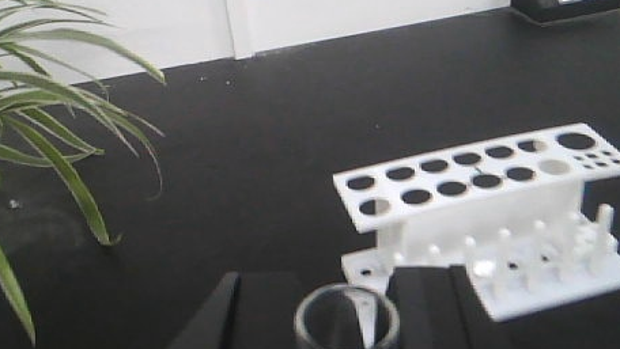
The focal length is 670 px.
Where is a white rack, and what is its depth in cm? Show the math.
Position in the image: (490, 207)
Endpoints: (342, 258), (609, 207)
Apparent span = √((609 − 342)² + (258 − 207)²) = 272 px
Real span ≈ 21.5 cm
Distance from the camera = focal length × real span / apparent span = 670 × 21.5 / 272 = 53.0 cm
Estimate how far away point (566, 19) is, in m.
1.007
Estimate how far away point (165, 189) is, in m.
0.686
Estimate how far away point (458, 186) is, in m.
0.498
